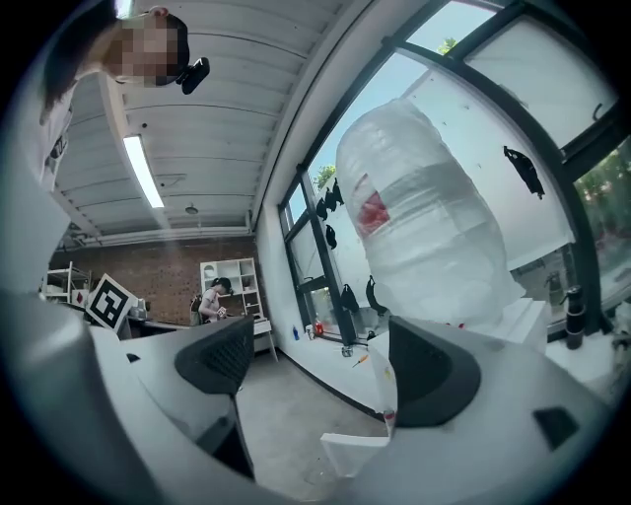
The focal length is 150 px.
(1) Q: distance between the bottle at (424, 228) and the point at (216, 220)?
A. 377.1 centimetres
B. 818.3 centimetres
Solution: A.
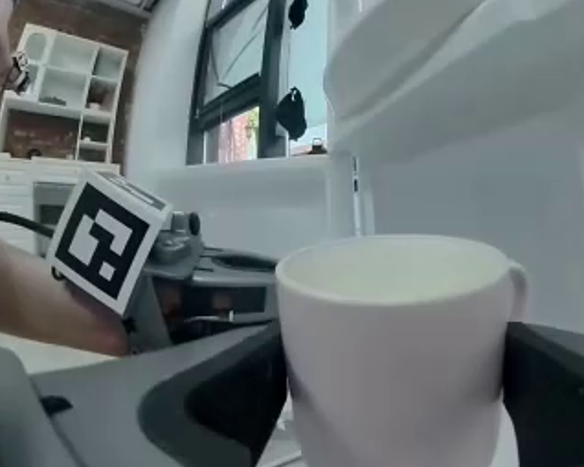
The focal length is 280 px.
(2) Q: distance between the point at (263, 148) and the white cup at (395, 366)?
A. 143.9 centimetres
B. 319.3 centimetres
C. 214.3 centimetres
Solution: A.
